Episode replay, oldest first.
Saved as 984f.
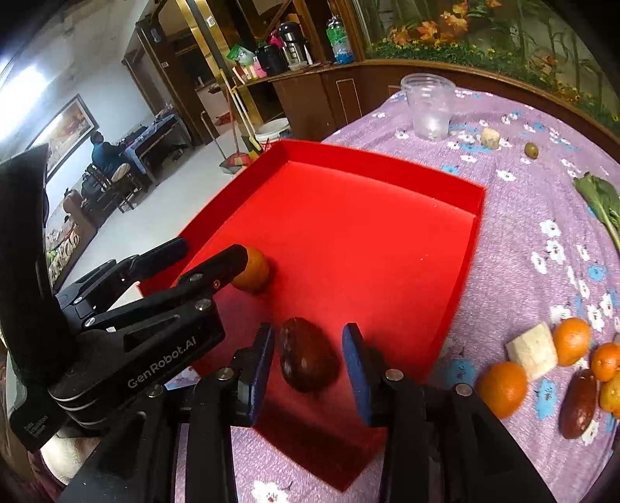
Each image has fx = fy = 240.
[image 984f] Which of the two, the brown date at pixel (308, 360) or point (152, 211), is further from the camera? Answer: point (152, 211)
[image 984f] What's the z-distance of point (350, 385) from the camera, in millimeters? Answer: around 133 millimeters
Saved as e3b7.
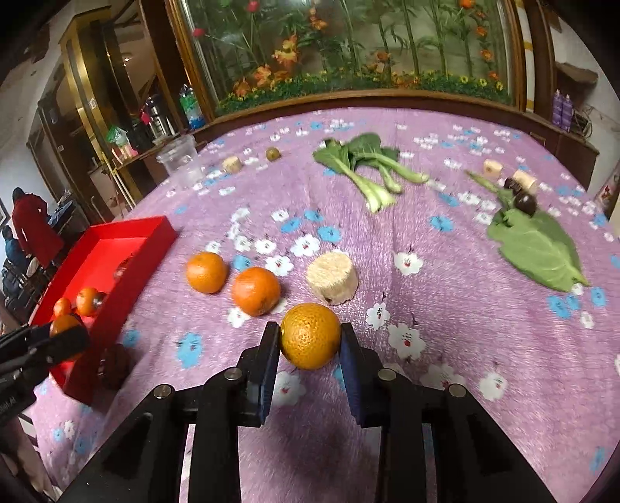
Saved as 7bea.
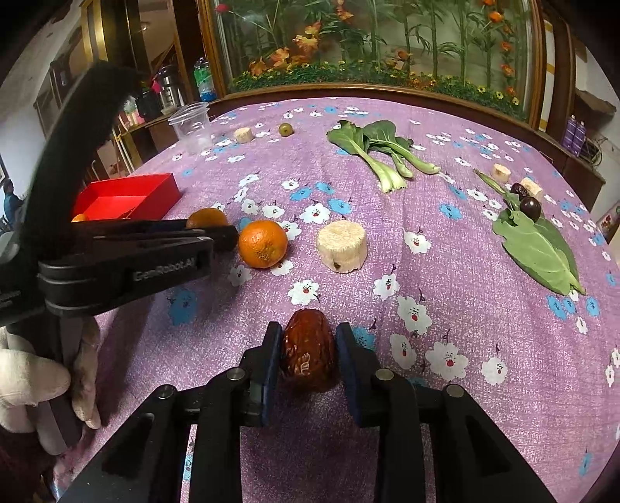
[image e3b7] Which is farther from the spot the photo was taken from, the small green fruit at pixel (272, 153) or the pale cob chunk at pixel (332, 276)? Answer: the small green fruit
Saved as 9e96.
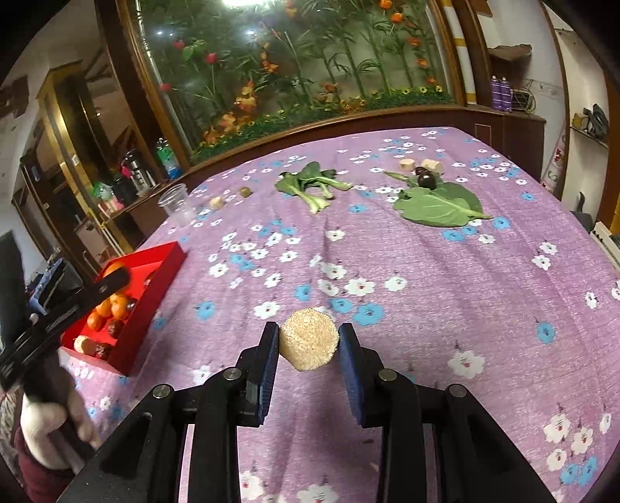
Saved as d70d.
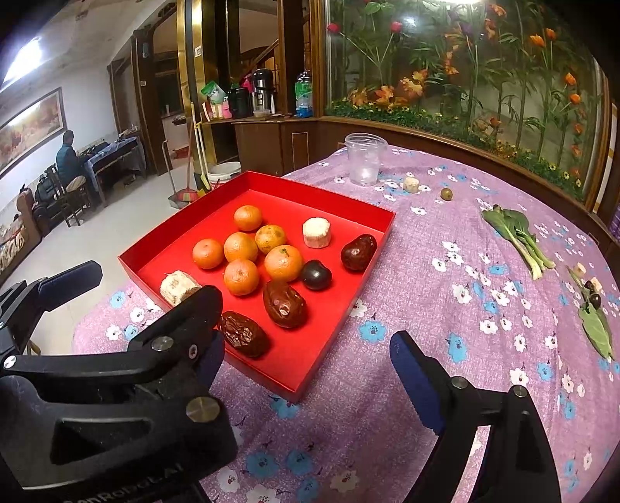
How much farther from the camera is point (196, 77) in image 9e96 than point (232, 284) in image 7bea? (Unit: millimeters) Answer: 838 millimeters
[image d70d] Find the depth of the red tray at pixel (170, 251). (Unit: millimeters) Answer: around 257 millimeters
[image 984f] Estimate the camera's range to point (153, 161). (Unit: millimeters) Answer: around 2901 millimeters
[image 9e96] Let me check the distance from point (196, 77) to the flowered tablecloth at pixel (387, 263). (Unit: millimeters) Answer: around 1591 millimeters
